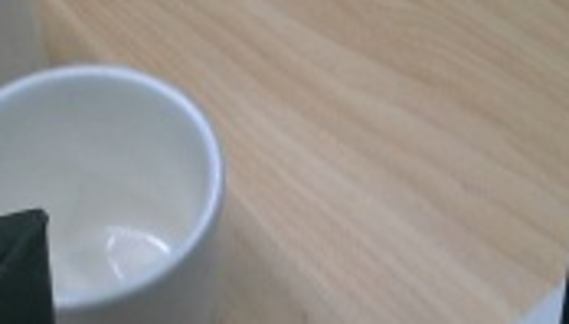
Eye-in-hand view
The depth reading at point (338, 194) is 23.4 cm.
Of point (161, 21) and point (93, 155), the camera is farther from point (161, 21).
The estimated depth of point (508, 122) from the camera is 25.9 cm.
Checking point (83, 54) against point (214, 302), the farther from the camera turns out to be point (83, 54).
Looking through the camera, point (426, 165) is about 24.5 cm away.
